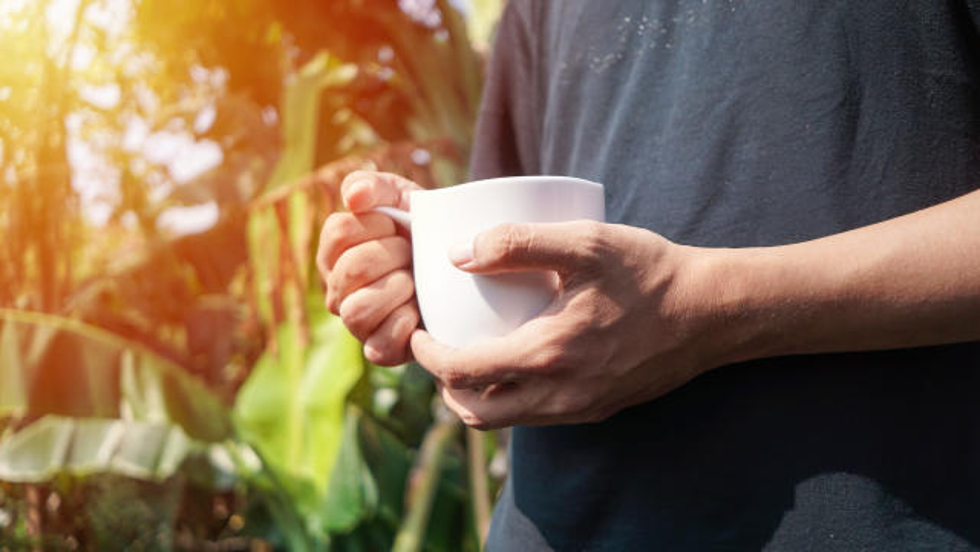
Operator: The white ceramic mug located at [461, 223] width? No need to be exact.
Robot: It's about 9cm across.
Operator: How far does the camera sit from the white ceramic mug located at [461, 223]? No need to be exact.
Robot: I'd say 46cm.
